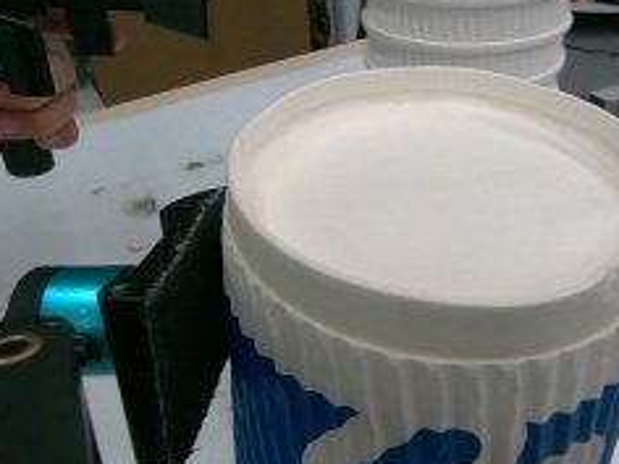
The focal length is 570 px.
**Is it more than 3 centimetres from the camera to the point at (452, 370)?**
yep

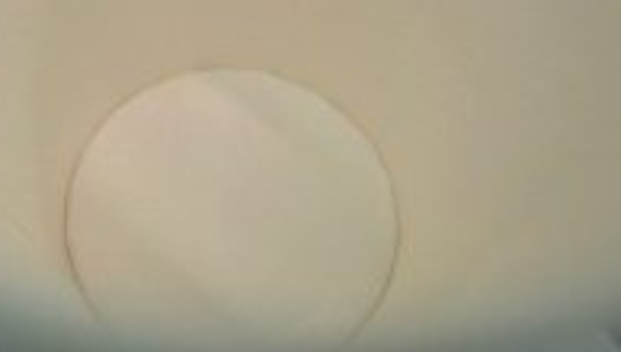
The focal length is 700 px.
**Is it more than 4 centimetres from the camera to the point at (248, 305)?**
yep

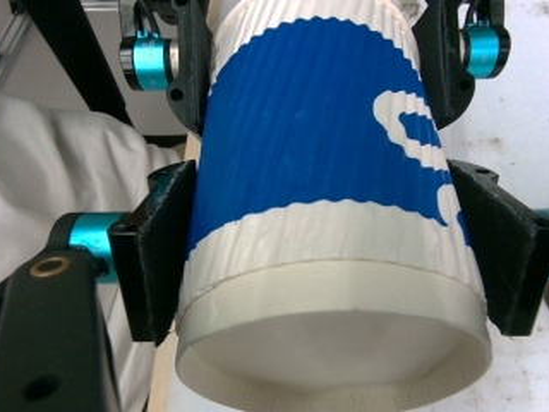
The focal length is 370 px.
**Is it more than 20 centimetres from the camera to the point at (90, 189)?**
yep

